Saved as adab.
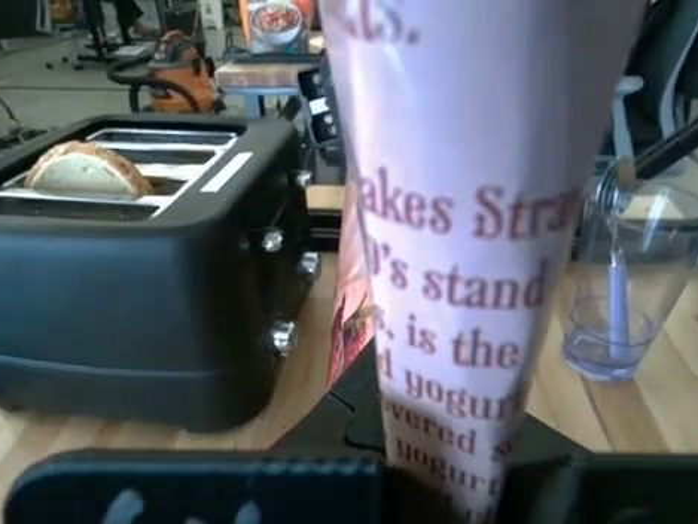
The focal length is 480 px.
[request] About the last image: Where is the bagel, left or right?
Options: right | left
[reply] left
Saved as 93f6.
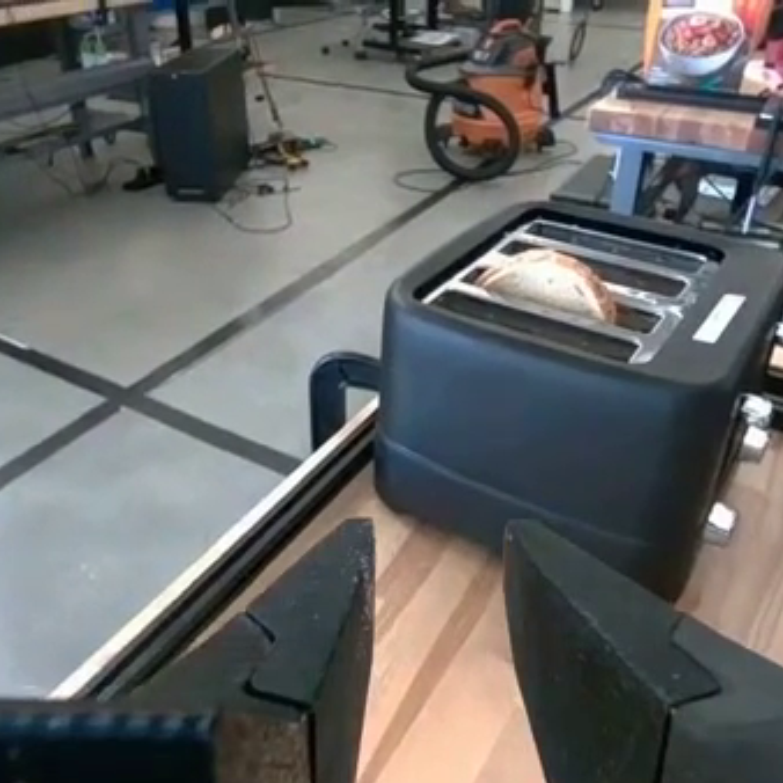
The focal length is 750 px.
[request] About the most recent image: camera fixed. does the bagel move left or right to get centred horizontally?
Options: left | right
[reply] left
